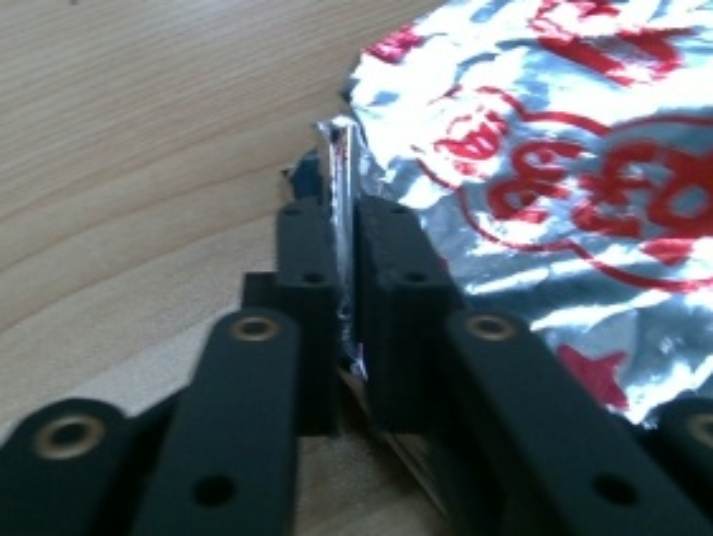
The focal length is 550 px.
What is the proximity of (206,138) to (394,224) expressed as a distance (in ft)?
0.209

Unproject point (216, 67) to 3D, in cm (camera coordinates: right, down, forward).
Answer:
(-3.7, -5.4, 14.3)

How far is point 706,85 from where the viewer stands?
4.63 inches

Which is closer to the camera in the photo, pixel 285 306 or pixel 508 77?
pixel 285 306

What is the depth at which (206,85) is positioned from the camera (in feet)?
0.458

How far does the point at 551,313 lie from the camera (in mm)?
98

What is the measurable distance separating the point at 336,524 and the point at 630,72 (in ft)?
0.355

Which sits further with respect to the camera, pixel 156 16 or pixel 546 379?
pixel 156 16

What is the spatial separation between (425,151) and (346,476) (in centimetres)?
6.4

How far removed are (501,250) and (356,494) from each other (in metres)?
0.050

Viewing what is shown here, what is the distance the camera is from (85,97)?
0.137 m

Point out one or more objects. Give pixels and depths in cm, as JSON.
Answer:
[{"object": "foil wrapper", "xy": [605, 140], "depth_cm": 11.1}]

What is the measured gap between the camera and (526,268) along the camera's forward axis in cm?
10.1

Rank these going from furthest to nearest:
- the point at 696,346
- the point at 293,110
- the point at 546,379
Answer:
the point at 293,110 → the point at 696,346 → the point at 546,379

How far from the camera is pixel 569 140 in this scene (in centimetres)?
11.2

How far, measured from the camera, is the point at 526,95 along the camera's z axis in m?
0.118

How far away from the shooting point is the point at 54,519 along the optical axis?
49 millimetres

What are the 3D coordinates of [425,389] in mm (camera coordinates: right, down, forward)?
(10, 18, 83)
